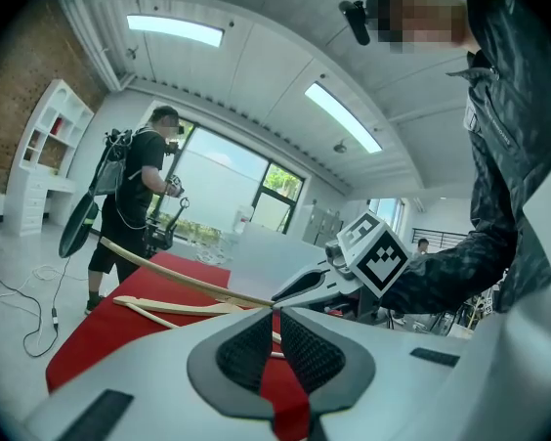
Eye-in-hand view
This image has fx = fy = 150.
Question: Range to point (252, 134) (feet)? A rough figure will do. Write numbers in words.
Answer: nine feet

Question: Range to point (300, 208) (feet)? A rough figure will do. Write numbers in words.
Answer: eleven feet

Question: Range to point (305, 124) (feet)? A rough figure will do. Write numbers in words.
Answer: seven feet

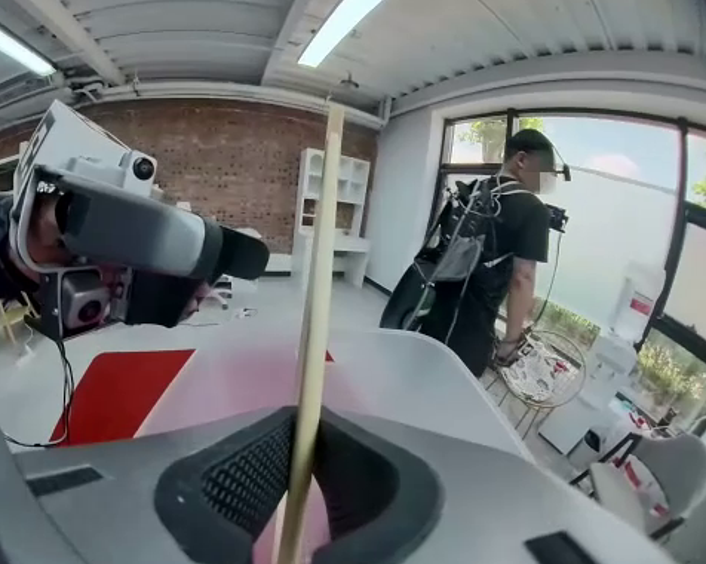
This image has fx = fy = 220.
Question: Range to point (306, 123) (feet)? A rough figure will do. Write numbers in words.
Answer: ten feet

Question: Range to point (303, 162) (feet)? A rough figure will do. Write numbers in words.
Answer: ten feet

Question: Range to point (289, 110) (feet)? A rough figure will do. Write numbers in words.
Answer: nine feet

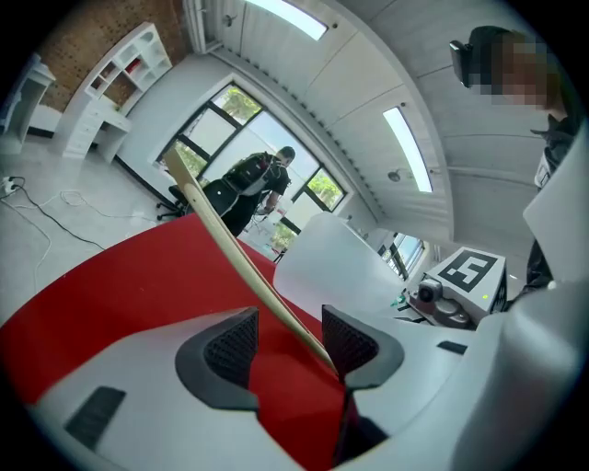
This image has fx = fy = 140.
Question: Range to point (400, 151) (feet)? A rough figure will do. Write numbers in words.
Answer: five feet

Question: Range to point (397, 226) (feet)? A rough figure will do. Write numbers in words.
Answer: ten feet

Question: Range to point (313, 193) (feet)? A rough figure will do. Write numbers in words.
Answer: ten feet

